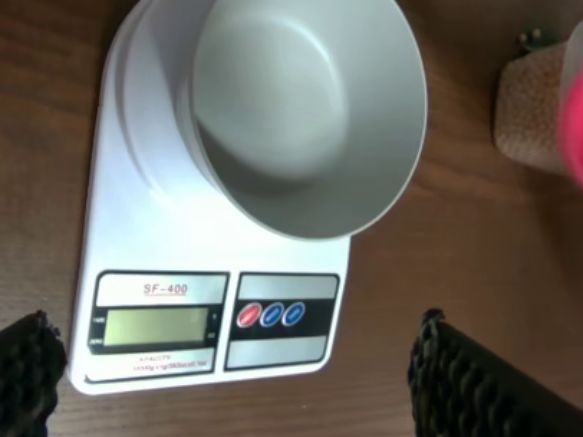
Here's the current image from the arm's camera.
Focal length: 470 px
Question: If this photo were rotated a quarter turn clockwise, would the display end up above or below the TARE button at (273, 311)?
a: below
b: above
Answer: b: above

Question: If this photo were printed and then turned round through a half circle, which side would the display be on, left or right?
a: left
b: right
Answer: b: right

